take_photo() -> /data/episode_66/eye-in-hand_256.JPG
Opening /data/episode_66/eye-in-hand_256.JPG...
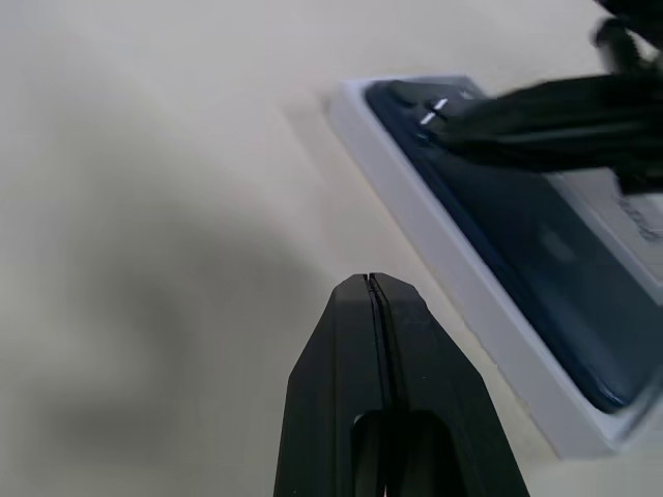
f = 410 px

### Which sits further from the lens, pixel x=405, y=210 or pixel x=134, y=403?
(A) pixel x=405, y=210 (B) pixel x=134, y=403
A

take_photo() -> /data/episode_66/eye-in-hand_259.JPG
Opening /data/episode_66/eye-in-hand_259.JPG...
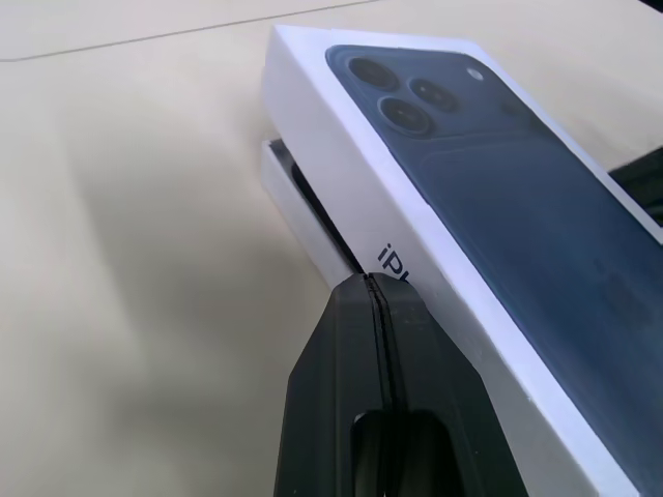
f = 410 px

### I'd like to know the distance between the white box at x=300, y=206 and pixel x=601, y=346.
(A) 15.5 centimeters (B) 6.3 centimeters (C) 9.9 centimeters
C

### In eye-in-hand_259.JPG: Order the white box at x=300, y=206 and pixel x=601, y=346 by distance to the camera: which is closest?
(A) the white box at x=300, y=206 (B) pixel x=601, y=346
B

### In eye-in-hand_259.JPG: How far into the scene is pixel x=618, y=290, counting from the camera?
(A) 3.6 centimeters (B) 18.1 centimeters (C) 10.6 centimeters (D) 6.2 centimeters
C

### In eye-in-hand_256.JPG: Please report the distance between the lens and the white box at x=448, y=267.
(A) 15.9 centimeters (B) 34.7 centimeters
A

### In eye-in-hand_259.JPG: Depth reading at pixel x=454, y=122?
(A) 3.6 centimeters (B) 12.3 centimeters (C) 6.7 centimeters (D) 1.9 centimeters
B

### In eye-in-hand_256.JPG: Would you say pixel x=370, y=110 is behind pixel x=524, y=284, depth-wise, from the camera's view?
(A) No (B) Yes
B

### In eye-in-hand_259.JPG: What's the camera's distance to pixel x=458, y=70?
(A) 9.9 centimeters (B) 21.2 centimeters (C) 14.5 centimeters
C

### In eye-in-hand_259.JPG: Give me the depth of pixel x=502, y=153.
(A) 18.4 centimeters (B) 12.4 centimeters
B

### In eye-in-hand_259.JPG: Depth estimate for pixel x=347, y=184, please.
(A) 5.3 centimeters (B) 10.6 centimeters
B

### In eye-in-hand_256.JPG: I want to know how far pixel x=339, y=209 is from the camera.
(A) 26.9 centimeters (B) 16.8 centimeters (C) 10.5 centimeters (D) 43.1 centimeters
B

